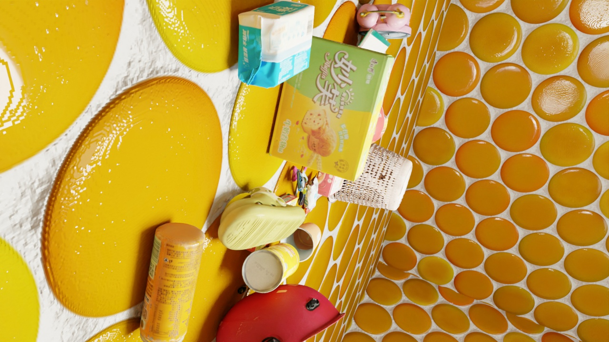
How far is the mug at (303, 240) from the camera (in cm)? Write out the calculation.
Endpoints: (281, 242), (321, 231)
Actual size ≈ 9.6 cm
Size in pixels = √((321 − 281)² + (242 − 231)²) = 41 px
Focal length ≈ 440 px
Distance = focal length × actual size / size in pixels = 440 × 9.6 / 41 = 103.0 cm
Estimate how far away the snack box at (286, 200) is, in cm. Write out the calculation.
Endpoints: (288, 193), (252, 252)
Actual size ≈ 13.2 cm
Size in pixels = √((288 − 252)² + (252 − 193)²) = 69 px
Distance = focal length × actual size / size in pixels = 440 × 13.2 / 69 = 84.2 cm
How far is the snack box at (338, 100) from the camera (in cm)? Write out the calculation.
Endpoints: (346, 44), (312, 169)
Actual size ≈ 21.4 cm
Size in pixels = √((346 − 312)² + (169 − 44)²) = 130 px
Distance = focal length × actual size / size in pixels = 440 × 21.4 / 130 = 72.4 cm
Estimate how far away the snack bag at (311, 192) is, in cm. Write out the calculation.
Endpoints: (315, 176), (308, 213)
Actual size ≈ 8.9 cm
Size in pixels = √((315 − 308)² + (213 − 176)²) = 38 px
Distance = focal length × actual size / size in pixels = 440 × 8.9 / 38 = 103.1 cm
